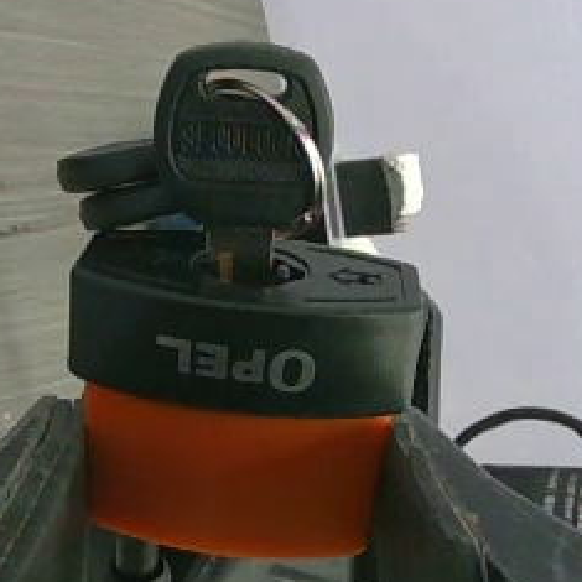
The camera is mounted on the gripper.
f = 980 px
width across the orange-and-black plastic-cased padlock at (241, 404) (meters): 0.042
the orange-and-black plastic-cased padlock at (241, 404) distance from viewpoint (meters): 0.124
